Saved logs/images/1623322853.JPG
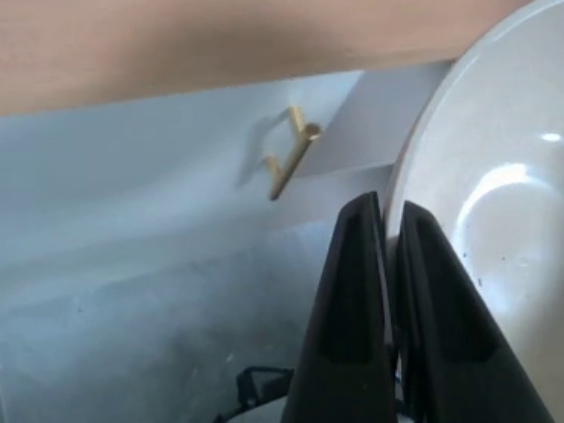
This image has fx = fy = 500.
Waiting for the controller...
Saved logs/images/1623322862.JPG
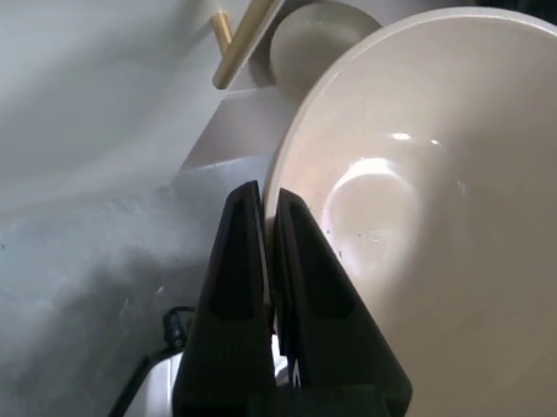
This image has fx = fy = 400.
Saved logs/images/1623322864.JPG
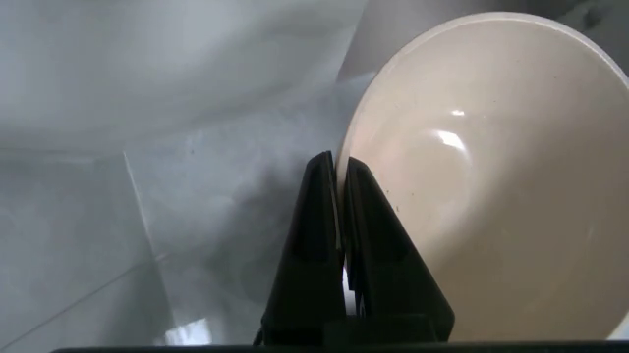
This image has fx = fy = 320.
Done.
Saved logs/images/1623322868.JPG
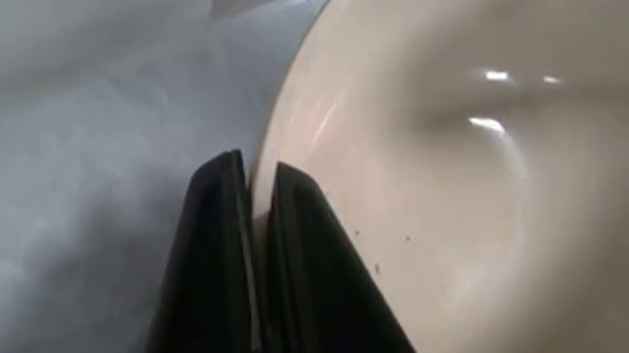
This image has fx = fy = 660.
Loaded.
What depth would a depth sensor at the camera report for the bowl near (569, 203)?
About 0.187 meters.
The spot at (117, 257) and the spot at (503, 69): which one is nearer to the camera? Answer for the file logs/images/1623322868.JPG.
The spot at (503, 69).
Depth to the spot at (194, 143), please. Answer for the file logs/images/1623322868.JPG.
About 0.655 meters.
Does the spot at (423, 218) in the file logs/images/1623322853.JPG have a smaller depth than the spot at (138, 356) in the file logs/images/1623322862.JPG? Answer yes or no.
Yes.
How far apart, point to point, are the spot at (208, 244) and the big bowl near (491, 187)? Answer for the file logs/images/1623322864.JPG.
About 0.602 meters.
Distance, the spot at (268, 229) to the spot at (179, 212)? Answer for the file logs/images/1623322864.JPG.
About 0.184 meters.
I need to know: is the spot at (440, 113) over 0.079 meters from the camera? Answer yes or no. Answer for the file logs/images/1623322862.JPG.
Yes.
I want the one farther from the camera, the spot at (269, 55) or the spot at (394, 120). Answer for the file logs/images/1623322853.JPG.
The spot at (394, 120).
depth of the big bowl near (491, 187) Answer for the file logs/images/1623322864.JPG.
About 0.177 meters.
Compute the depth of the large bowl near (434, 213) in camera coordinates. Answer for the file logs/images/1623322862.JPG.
About 0.197 meters.
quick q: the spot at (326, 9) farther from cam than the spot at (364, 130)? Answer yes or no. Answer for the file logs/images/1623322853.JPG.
No.
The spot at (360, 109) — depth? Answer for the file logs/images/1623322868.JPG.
About 0.165 meters.
